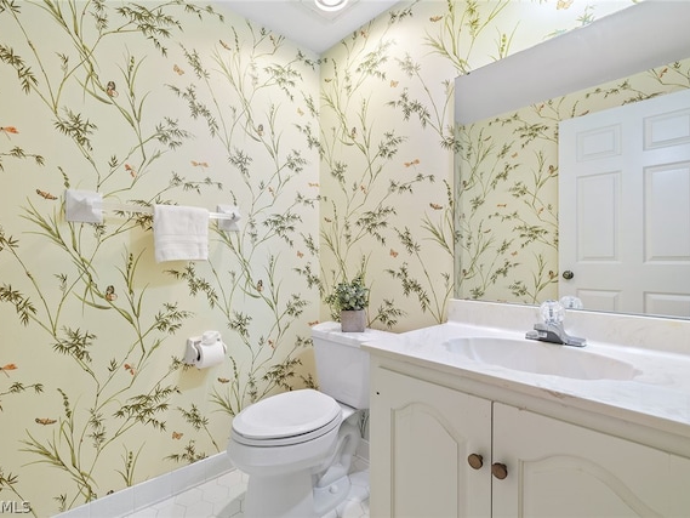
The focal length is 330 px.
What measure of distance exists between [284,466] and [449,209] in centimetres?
117

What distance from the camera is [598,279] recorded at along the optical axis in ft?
3.49

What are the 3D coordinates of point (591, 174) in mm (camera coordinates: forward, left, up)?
(1072, -767, 266)

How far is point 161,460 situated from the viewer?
55.2 inches

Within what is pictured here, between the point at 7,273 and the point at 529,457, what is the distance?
1600mm

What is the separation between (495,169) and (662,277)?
611 mm

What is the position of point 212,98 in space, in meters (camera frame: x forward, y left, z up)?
(1.54, 0.62, 0.75)

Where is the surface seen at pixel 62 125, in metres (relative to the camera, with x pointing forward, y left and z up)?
(1.17, 1.03, 0.49)

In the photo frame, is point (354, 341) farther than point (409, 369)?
Yes

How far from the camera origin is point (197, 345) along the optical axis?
1443mm

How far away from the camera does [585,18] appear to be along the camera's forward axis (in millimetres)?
1084

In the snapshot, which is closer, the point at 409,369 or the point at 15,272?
the point at 409,369

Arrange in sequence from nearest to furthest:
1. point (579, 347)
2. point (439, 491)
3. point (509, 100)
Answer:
point (439, 491), point (579, 347), point (509, 100)

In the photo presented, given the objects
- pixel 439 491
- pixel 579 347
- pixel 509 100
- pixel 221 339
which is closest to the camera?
pixel 439 491

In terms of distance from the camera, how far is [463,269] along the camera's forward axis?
1.40 metres

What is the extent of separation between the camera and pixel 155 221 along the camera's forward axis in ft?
4.29

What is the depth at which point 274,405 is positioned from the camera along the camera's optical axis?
4.43 feet

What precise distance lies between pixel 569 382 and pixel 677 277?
0.56 metres

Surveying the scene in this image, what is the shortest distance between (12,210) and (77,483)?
102 cm

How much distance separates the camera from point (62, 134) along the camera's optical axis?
3.85 ft

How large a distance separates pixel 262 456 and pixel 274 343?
70 cm

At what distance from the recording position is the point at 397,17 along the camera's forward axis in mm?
1595

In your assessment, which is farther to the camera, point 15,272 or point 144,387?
point 144,387
